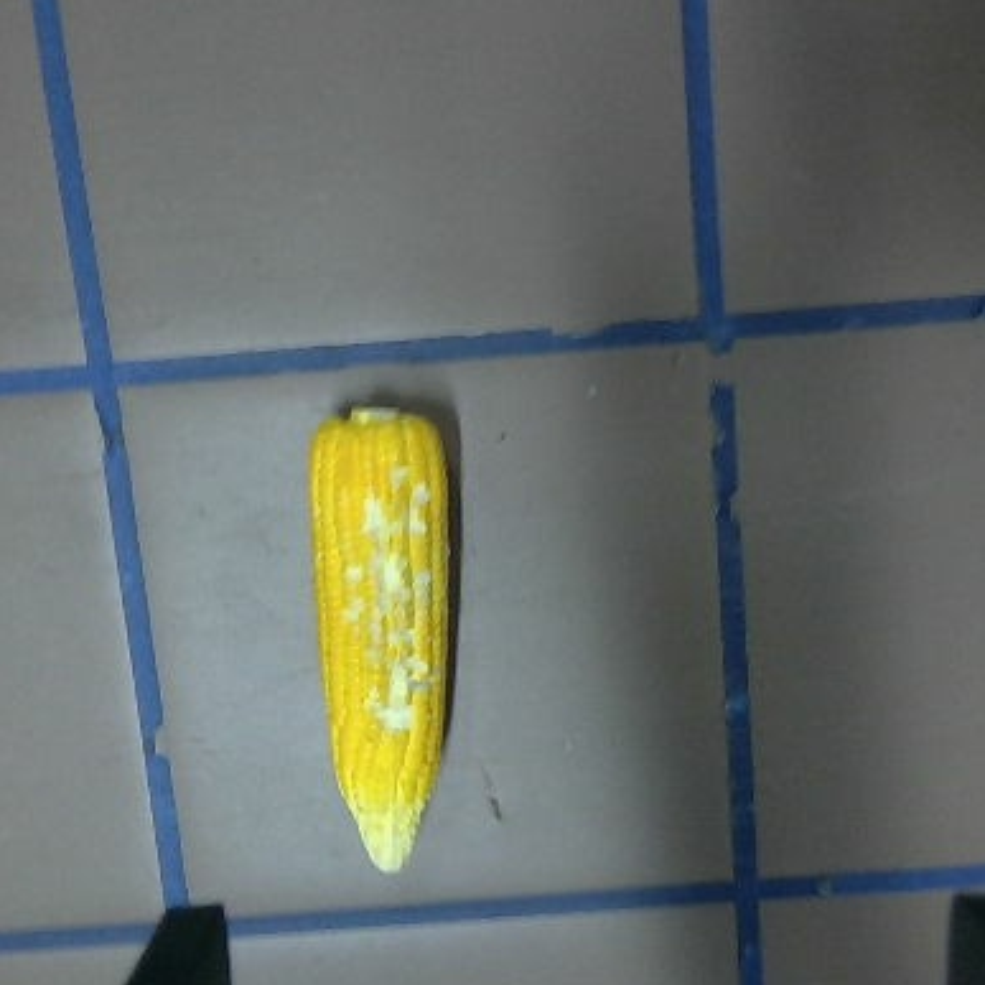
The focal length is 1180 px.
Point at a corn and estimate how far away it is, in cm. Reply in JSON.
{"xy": [375, 456], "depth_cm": 42.7}
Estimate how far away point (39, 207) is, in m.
0.448
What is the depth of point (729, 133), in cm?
44.3
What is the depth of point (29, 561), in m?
0.476
